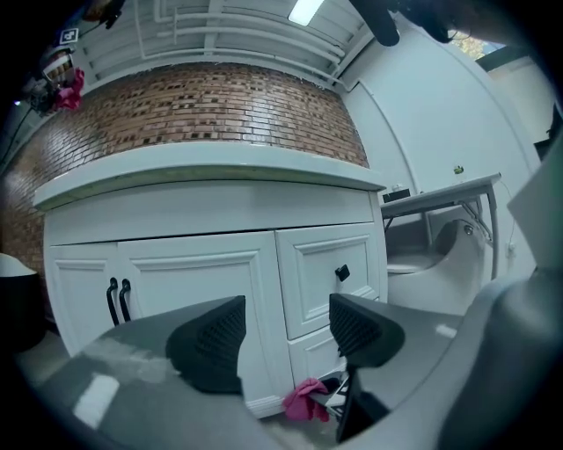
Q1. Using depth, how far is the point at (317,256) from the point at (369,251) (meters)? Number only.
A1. 0.169

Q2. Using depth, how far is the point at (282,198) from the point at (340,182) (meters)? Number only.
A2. 0.148

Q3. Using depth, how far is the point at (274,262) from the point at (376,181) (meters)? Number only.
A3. 0.339

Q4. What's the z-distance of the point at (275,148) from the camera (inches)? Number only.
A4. 8.5

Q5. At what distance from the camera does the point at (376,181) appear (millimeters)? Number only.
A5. 313

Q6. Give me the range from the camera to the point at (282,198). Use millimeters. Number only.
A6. 251

